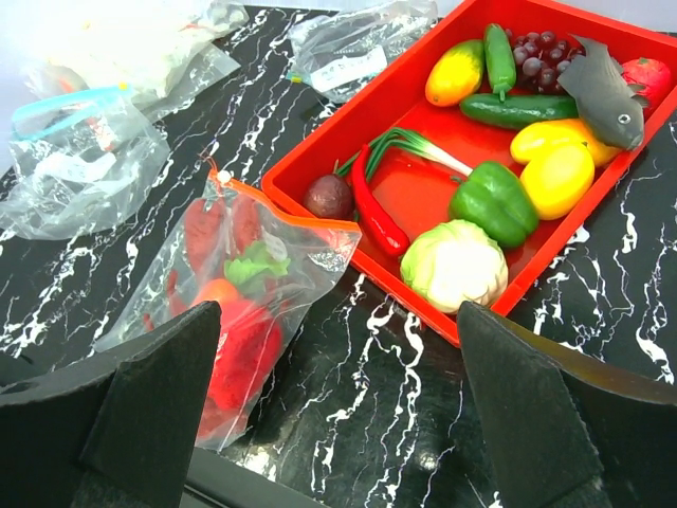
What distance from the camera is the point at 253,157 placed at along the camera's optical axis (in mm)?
594

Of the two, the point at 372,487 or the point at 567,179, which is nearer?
the point at 372,487

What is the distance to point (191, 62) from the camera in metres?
0.715

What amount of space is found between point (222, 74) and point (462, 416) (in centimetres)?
63.5

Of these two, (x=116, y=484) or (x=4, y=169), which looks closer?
(x=116, y=484)

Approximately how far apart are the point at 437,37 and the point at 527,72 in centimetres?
12.4

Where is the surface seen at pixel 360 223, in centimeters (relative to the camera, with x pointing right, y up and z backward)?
(2.1, 4.1, -49.3)

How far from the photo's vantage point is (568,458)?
7.8cm

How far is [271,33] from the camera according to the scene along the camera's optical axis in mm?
729

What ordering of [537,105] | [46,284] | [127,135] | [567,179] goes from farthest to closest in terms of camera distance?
[127,135]
[46,284]
[537,105]
[567,179]

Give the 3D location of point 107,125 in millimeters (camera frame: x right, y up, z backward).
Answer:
(-344, 194, -599)

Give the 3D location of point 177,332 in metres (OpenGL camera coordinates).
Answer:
(-0.045, -0.020, -0.112)

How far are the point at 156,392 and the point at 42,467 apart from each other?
0.037 metres

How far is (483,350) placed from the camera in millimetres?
122

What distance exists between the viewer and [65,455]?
0.066 metres

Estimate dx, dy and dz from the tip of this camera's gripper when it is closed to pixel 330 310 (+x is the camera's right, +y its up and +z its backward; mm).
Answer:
(-12, -39, -315)

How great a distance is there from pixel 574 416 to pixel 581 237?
441 mm

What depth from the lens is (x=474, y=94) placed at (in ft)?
1.760

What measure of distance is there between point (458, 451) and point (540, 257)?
0.627ft

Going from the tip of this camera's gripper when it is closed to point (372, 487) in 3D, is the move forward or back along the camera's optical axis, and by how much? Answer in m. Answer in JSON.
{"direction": "forward", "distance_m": 0.227}

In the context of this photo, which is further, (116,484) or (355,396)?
(355,396)

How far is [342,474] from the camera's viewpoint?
385 mm

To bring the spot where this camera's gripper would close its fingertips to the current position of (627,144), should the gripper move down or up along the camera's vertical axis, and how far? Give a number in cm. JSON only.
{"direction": "up", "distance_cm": 12.7}

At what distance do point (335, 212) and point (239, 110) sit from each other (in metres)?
0.298

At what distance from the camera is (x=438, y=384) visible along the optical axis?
0.408 m

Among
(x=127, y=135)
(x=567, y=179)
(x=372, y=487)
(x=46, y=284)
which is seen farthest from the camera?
(x=127, y=135)

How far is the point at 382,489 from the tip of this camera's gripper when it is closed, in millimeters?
297
